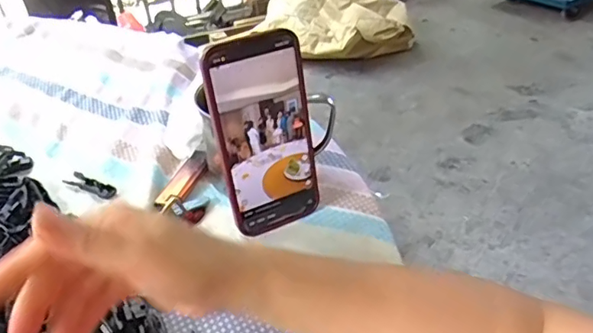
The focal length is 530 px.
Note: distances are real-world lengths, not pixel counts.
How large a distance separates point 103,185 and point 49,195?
4.8cm

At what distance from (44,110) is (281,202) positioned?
12.92 inches

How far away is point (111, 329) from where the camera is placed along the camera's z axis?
1.144ft

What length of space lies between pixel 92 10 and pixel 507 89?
1.838m

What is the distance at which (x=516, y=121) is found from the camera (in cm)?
205.2

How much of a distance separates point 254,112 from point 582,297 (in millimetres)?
1309

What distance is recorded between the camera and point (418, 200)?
5.505 ft

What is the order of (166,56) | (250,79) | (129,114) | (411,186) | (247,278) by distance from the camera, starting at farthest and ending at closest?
(411,186)
(166,56)
(129,114)
(250,79)
(247,278)

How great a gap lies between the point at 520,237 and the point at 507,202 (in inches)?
6.04

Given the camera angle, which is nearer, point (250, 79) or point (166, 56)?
point (250, 79)

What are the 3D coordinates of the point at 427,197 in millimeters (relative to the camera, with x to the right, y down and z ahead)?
(422, 100, 1693)

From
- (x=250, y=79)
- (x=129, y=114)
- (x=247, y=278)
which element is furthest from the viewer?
(x=129, y=114)

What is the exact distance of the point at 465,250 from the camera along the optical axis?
1.513 metres

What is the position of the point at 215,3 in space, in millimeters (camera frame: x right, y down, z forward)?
(-438, -878, 2829)

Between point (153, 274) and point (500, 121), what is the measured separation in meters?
1.998

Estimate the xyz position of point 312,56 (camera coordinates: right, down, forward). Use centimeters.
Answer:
(7.1, -49.8, 238.6)

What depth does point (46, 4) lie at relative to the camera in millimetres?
2230

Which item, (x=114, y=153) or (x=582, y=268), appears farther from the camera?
(x=582, y=268)

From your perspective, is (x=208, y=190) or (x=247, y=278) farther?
(x=208, y=190)

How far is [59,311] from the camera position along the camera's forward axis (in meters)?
0.283

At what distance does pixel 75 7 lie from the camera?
7.362 feet

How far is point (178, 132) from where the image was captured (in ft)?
1.766

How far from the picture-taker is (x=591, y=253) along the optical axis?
1484 millimetres
